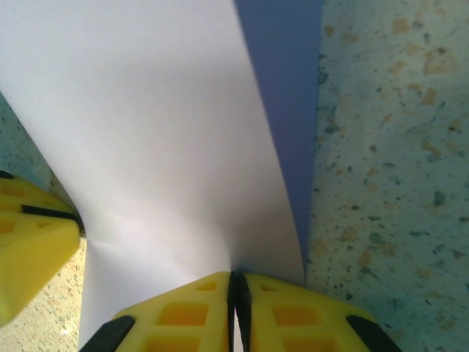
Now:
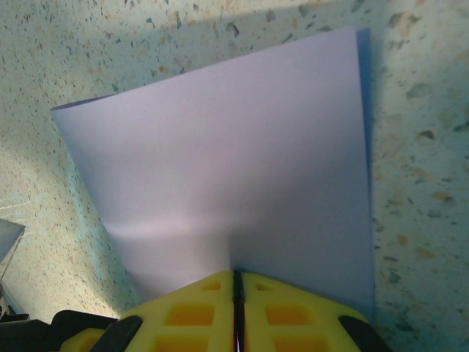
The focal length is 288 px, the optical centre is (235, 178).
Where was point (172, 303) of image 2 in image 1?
on the gripper
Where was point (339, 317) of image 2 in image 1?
on the gripper
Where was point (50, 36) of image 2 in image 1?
out of view
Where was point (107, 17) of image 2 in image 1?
out of view
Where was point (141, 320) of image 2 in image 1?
on the gripper
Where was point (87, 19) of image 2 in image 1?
out of view
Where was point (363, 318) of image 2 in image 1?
on the gripper
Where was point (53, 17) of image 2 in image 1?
out of view
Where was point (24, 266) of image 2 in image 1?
out of view
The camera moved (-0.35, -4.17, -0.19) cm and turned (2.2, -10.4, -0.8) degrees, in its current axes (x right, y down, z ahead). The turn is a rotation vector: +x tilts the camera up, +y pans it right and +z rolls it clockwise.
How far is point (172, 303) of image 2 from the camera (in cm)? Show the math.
Same point in image 1: it moves with the camera, so can't triangulate
Depth by eye ≈ 6.9 cm
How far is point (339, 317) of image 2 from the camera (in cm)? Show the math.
Same point in image 1: it moves with the camera, so can't triangulate
Depth by eye ≈ 6.2 cm
